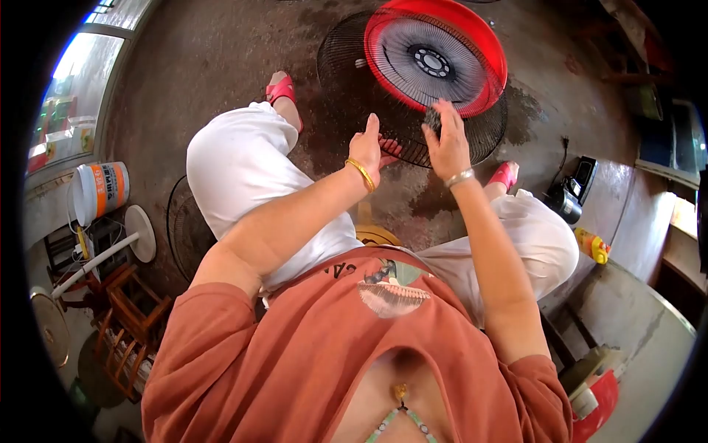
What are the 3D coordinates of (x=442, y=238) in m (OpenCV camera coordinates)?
(0.268, 0.050, 0.801)

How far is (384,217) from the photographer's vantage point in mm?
781

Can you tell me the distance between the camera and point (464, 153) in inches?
13.08

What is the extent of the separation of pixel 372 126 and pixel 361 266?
0.221m

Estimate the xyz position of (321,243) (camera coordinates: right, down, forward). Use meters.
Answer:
(-0.083, 0.032, 0.386)

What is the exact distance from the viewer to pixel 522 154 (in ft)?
2.284

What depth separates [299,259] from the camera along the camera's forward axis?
35.0 centimetres

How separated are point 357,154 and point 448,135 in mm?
148

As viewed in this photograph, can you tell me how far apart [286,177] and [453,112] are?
11.67 inches

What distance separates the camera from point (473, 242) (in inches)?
13.33

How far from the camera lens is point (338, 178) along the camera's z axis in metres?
0.307

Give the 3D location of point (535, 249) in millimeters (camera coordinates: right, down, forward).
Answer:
(292, 44, 320)

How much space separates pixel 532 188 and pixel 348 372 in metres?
0.920

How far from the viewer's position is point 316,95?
62.8cm

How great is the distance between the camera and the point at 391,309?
0.243 metres

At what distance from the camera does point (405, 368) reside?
7.63 inches

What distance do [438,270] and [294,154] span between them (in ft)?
1.855

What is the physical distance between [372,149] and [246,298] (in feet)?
0.881
